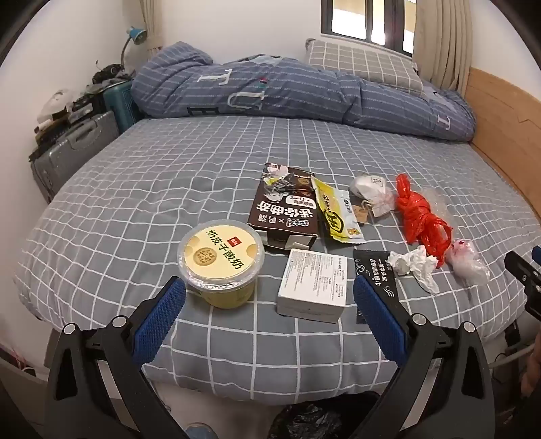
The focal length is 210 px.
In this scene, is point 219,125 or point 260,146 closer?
point 260,146

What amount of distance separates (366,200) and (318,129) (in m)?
0.483

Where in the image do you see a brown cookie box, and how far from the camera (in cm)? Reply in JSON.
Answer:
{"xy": [285, 205], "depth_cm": 28.9}

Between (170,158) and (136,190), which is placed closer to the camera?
(136,190)

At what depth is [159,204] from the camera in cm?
35.5

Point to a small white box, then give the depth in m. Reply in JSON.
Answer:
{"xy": [313, 285], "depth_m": 0.206}

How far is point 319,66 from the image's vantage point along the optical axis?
772mm

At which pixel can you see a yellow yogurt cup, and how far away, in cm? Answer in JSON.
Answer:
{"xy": [221, 262], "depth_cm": 18.9}

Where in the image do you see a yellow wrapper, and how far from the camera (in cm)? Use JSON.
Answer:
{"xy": [338, 212], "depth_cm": 31.8}

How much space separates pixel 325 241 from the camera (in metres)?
0.305

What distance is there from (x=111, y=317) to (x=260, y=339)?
203 mm

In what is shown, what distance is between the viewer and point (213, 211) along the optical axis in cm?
33.9

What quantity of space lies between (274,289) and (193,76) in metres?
0.966

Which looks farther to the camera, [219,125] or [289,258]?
[219,125]

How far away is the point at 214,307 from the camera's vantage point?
0.217m

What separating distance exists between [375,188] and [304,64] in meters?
0.715

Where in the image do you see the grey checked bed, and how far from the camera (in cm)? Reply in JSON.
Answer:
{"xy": [135, 188], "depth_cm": 39.5}

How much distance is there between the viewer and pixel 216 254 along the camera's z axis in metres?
0.196

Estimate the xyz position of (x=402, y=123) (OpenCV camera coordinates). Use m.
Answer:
(0.597, -0.440, 0.708)

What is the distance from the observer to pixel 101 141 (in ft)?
2.123

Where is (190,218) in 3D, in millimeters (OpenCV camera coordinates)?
(-127, -5, 325)

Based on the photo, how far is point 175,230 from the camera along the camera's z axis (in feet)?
1.003
